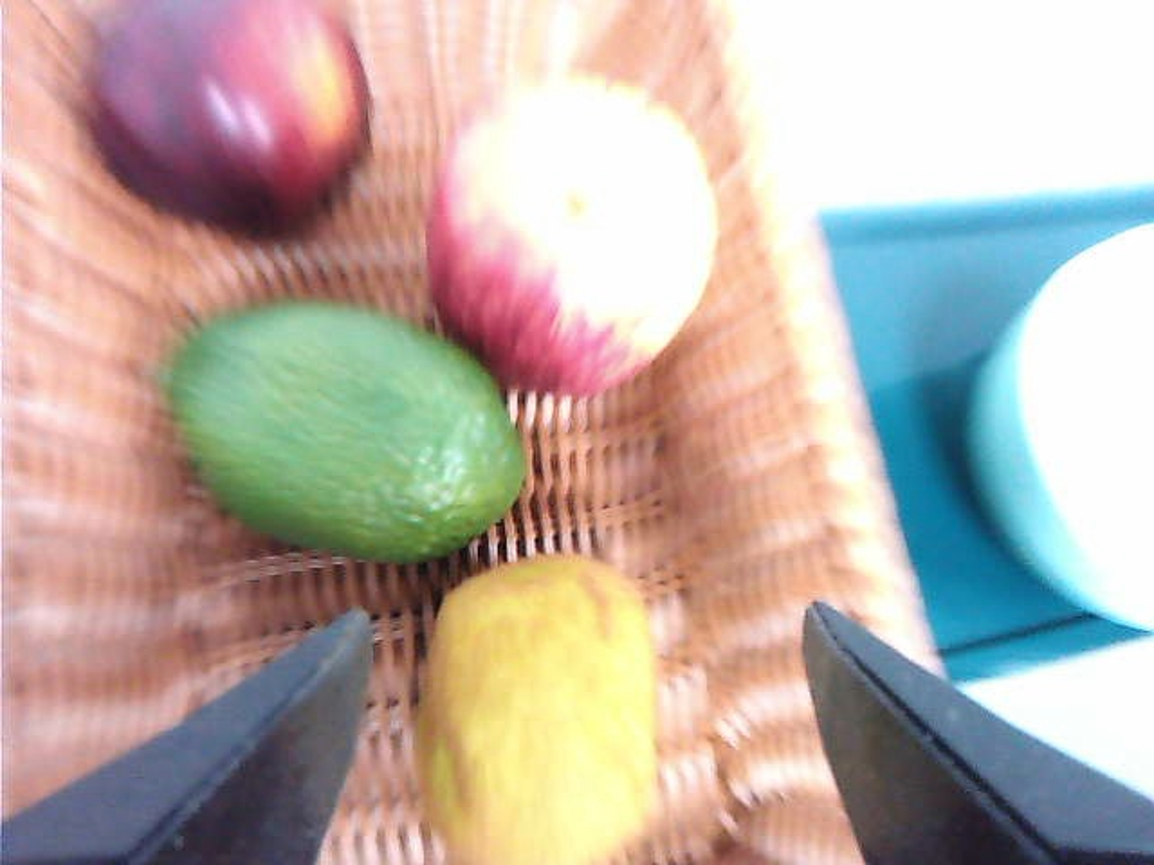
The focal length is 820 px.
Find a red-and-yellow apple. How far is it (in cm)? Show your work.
Pixel: (568, 236)
Opposite edges: (432, 217), (714, 254)
Size in the image = √((714 - 432)² + (254 - 217)²) = 284 px
Physical size ≈ 6.8 cm
Distance from the camera = focal length · physical size / size in the image = 820 · 6.8 / 284 = 19.6 cm
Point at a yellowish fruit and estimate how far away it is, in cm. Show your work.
Pixel: (536, 705)
Opposite edges: (419, 710), (657, 710)
Size in the image = 657 - 419 = 238 px
Physical size ≈ 5.3 cm
Distance from the camera = focal length · physical size / size in the image = 820 · 5.3 / 238 = 18.3 cm
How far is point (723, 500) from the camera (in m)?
0.221
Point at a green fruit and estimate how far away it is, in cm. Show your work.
Pixel: (345, 435)
Opposite edges: (163, 394), (523, 466)
Size in the image = √((523 - 163)² + (466 - 394)²) = 367 px
Physical size ≈ 8.5 cm
Distance from the camera = focal length · physical size / size in the image = 820 · 8.5 / 367 = 19.0 cm
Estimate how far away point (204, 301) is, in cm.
23.2
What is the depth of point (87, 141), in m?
0.202
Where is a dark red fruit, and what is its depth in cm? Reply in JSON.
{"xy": [226, 109], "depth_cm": 18.8}
